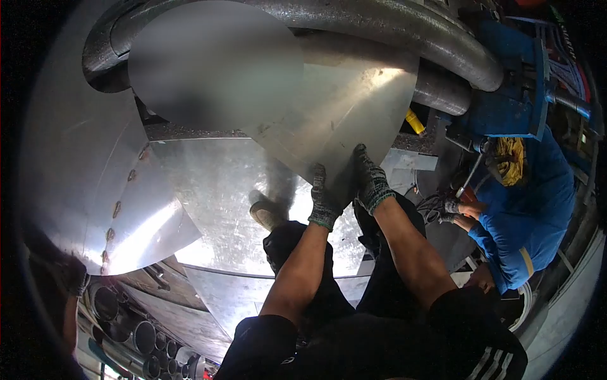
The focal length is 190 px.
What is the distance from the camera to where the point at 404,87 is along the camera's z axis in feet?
1.372

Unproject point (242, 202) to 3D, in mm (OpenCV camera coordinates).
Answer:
(-334, 81, 846)

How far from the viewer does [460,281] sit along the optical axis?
1115 mm

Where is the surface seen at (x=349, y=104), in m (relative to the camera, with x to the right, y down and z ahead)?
(0.079, -0.190, 0.425)

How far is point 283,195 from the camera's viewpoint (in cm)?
86.3

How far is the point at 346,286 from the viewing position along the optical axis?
126.1 centimetres

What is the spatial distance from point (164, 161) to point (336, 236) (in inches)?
37.46

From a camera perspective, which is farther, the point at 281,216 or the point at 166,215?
the point at 281,216

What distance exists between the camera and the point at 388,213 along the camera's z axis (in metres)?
0.376

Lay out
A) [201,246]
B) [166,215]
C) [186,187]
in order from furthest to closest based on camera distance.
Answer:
[201,246], [186,187], [166,215]

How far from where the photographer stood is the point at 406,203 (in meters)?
0.460

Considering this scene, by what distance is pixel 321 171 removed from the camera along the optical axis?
449 millimetres

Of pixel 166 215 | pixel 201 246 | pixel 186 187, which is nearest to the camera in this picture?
pixel 166 215

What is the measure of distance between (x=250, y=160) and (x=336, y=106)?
0.471 m

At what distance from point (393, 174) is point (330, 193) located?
0.551 metres

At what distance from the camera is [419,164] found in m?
0.909

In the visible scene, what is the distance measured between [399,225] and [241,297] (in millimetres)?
1420

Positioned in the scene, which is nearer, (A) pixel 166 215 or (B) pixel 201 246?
(A) pixel 166 215

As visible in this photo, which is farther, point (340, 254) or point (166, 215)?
point (340, 254)

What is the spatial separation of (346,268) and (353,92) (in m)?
1.034

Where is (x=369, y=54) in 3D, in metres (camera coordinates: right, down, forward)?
(0.130, -0.313, 0.376)

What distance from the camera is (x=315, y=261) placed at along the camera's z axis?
0.413 m

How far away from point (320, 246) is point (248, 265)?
0.815m
